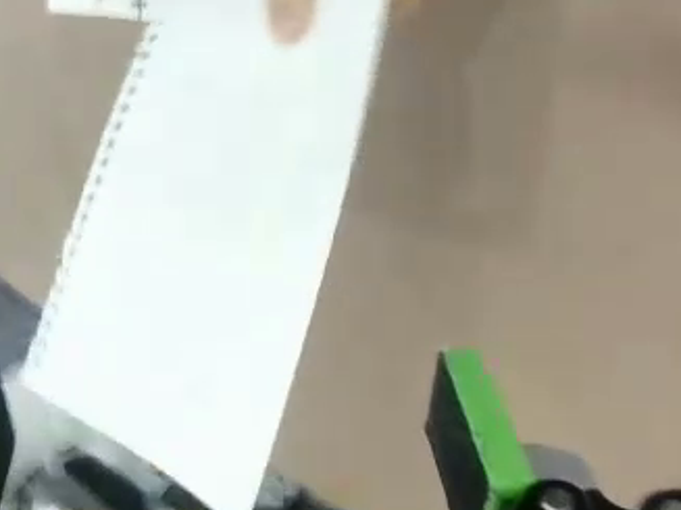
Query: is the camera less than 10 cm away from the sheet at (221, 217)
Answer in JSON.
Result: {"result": false}
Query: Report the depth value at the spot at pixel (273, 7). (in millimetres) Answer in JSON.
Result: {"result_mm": 311}
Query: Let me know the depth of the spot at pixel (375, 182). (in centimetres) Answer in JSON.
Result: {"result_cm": 50.8}
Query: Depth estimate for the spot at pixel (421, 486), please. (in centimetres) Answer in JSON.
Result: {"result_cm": 56.2}
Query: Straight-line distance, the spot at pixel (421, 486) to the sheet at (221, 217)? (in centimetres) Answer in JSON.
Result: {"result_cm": 33.8}
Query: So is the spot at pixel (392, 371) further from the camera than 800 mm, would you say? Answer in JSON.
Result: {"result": false}
